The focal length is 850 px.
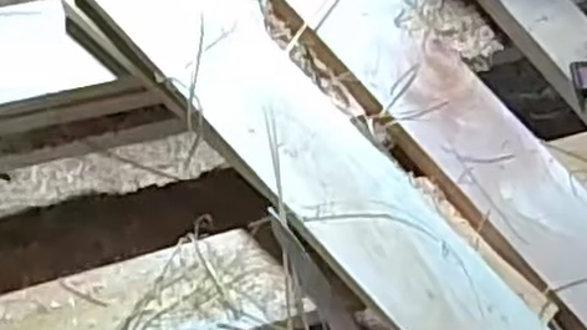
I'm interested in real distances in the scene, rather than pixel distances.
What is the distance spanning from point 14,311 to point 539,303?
559 mm

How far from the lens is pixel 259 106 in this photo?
3.026 feet

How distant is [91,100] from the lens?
1.00m

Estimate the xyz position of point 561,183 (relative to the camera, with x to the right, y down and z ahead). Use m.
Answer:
(0.306, 0.021, 0.961)

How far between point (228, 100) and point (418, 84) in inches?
9.60

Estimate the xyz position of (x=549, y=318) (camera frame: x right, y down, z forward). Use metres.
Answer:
(0.274, 0.164, 0.910)

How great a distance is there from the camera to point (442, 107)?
100.3cm

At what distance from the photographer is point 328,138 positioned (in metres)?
0.93

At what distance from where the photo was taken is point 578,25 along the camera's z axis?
3.471 ft

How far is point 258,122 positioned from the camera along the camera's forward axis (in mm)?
915

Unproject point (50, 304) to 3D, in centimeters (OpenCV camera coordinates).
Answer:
(-25.8, 14.7, 92.8)

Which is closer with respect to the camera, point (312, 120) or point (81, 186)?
point (312, 120)

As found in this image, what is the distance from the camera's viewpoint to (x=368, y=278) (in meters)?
0.88

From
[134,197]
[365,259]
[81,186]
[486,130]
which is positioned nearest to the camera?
[365,259]

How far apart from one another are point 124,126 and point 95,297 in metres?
0.21

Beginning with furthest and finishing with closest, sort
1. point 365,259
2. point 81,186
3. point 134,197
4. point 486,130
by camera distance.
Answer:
1. point 81,186
2. point 134,197
3. point 486,130
4. point 365,259

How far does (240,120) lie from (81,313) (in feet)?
0.87

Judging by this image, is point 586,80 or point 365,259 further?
point 586,80

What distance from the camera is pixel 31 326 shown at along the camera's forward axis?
0.92 m

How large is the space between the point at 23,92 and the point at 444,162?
0.49m

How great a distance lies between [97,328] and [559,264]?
1.645ft

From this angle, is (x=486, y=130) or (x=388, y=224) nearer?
(x=388, y=224)

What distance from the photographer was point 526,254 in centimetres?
93.7
